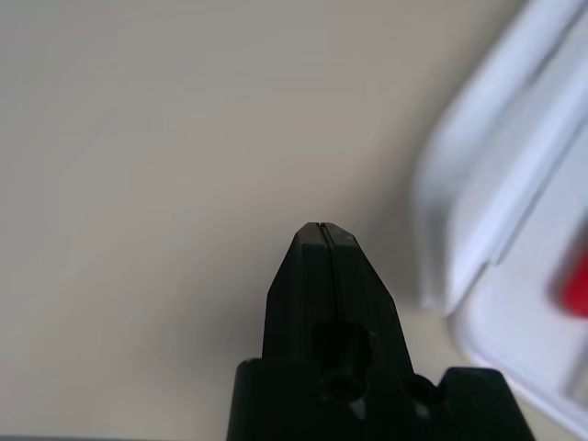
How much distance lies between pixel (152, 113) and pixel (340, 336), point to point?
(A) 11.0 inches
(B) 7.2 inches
B
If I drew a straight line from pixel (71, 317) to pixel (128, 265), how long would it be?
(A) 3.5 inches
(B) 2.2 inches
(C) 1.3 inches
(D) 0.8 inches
C
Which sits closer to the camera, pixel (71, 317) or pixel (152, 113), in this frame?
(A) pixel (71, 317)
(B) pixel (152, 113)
A
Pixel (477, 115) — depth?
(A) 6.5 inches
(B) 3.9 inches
A
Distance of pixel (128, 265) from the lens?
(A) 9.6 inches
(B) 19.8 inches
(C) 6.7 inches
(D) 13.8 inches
C
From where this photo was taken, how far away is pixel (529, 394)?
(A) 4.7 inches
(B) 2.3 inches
A
